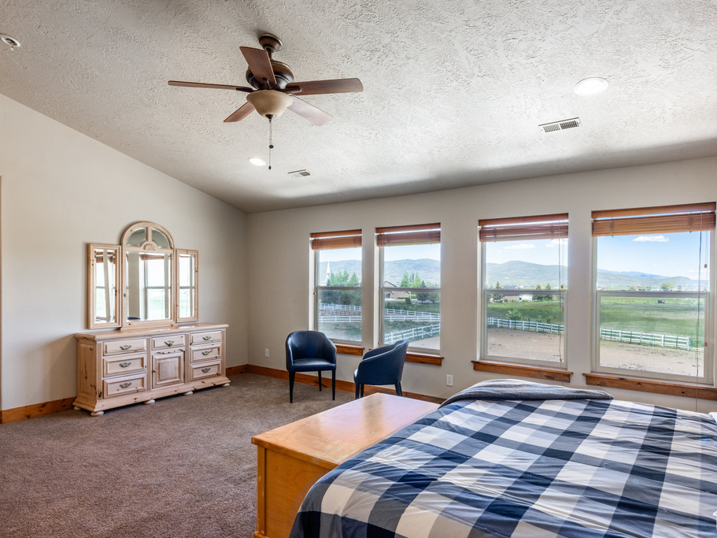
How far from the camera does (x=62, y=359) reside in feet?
14.3

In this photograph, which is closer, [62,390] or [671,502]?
[671,502]

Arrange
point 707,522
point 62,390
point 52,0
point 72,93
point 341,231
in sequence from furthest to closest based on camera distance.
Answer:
1. point 341,231
2. point 62,390
3. point 72,93
4. point 52,0
5. point 707,522

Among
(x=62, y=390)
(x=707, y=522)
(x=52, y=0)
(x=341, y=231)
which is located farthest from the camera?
(x=341, y=231)

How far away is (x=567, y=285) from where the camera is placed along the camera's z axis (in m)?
4.06

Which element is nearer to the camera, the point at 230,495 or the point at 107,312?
the point at 230,495

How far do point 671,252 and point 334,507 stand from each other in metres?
3.79

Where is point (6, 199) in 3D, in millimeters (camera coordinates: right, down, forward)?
(-3439, -676, 3951)

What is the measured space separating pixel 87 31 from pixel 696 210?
4915mm

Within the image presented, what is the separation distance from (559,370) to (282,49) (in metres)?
3.69

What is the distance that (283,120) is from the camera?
11.9 ft

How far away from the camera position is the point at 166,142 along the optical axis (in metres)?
4.39

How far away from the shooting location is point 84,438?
3.57 meters

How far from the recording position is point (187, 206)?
220 inches

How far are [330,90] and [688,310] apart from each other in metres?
3.51

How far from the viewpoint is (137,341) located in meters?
4.54

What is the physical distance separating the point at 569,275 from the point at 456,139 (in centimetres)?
171

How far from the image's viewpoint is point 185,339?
5051 millimetres

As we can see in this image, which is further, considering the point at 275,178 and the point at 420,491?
the point at 275,178

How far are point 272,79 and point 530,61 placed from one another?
1561 mm

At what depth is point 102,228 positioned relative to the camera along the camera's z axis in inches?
185

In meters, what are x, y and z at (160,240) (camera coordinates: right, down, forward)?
(-2.54, -0.36, 5.24)

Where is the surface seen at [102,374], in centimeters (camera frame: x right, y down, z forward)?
(-266, 109, 423)
